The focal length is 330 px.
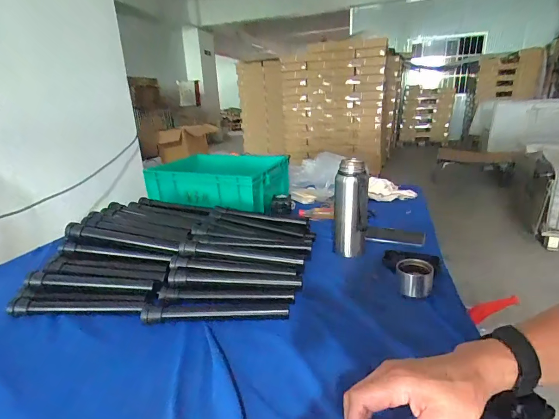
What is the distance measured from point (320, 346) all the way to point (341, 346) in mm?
33

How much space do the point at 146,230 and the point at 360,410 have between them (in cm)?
59.9

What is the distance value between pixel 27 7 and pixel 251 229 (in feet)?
3.008

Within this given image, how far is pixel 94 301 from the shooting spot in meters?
0.615

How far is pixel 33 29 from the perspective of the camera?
98.7 centimetres

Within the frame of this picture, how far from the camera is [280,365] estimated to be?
479mm

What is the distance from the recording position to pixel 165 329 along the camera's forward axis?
0.546 metres

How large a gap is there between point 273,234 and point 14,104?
940 mm

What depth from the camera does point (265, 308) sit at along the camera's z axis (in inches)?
22.90

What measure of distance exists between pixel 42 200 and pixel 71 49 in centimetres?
50.3

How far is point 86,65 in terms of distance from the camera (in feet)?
3.682

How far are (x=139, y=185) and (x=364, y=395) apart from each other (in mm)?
1296

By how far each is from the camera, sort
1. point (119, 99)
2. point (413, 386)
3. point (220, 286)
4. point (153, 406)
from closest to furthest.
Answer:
1. point (413, 386)
2. point (153, 406)
3. point (220, 286)
4. point (119, 99)

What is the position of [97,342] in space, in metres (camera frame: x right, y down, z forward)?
(-0.292, 0.214, 0.535)

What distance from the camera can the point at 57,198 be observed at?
45.50 inches

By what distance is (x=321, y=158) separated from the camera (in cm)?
140.4

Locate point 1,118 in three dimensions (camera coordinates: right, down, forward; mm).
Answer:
(-858, -281, 1029)

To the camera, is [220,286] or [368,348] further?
[220,286]

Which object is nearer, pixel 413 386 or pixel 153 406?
pixel 413 386

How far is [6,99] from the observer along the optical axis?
40.37 inches

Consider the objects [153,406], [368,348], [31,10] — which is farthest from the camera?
[31,10]

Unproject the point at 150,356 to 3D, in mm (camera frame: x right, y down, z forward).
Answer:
(-192, 219, 495)

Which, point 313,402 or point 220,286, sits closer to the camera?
point 313,402
